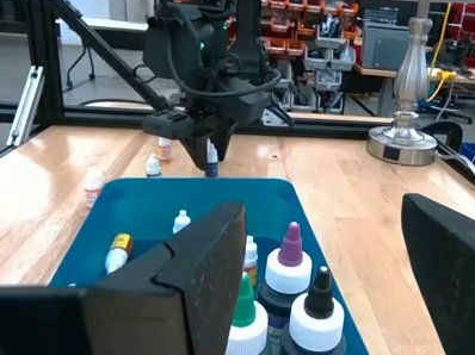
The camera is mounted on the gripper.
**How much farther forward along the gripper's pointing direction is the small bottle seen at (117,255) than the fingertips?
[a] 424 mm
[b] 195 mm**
b

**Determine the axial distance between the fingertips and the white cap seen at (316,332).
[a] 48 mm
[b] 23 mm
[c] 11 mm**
a

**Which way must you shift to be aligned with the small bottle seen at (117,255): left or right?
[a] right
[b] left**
b

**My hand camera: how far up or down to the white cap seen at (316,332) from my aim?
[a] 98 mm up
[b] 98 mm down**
b

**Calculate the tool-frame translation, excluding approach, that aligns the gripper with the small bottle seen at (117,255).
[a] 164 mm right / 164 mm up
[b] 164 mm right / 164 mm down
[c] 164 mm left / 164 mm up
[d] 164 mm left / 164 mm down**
d

